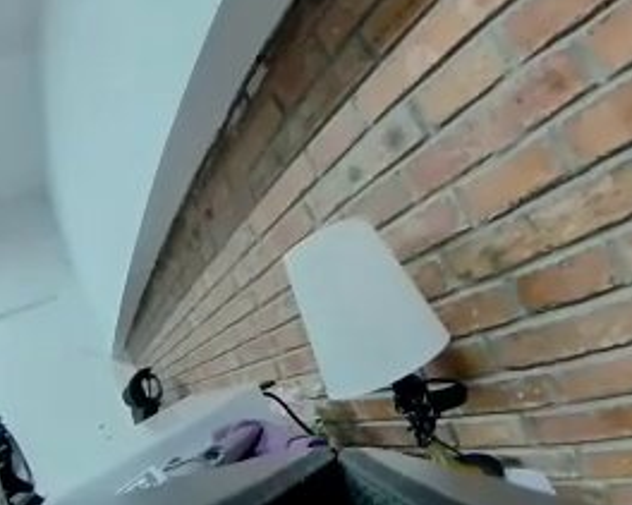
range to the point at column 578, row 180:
291 mm.
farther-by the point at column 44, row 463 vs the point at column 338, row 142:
1521 mm.
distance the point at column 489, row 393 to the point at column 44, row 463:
3028 mm.
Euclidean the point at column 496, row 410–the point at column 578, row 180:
308 mm.
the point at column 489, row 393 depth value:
423 mm.
